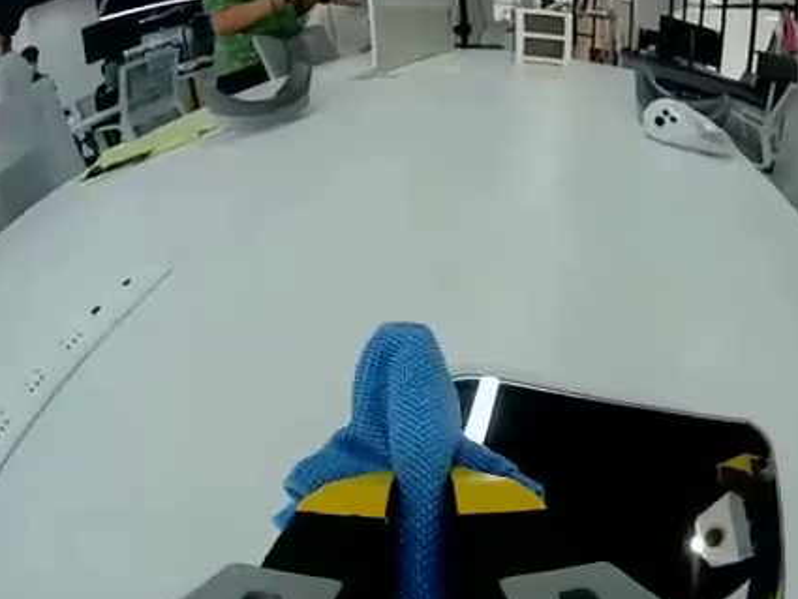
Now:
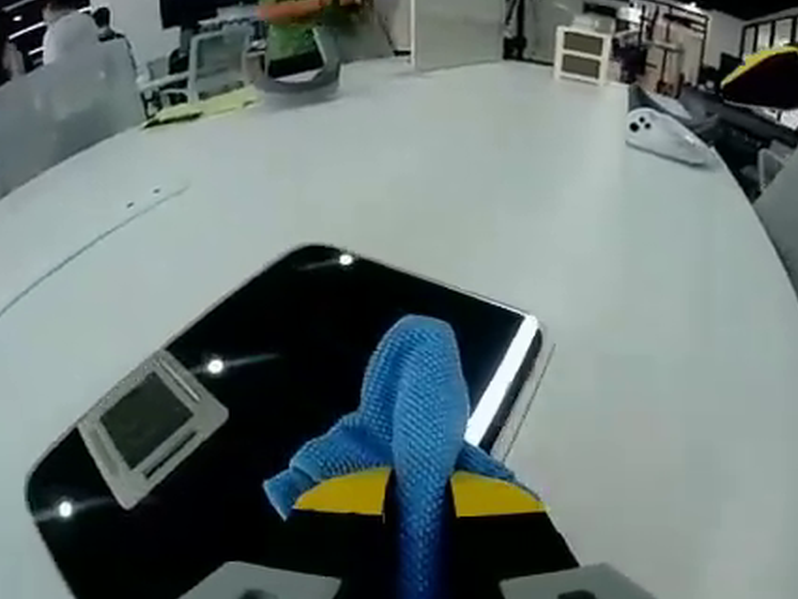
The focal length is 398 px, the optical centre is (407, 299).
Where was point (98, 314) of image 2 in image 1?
[131, 550]
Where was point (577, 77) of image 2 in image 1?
[540, 60]
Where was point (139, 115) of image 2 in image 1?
[76, 160]
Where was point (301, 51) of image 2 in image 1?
[247, 64]
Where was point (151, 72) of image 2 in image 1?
[80, 111]
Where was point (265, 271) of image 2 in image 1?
hidden
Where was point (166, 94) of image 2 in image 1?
[99, 132]
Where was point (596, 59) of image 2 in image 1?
[558, 39]
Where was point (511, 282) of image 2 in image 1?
[700, 373]
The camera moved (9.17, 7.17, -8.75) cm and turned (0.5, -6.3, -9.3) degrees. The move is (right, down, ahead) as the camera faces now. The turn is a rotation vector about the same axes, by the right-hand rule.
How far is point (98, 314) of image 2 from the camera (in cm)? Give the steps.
Match in image 1: (131, 550)
Lens distortion: too large to triangulate
Depth ~ 20.2 cm
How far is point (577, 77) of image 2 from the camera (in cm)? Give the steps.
Match in image 1: (540, 60)
Lens distortion: too large to triangulate
Depth ~ 109.7 cm
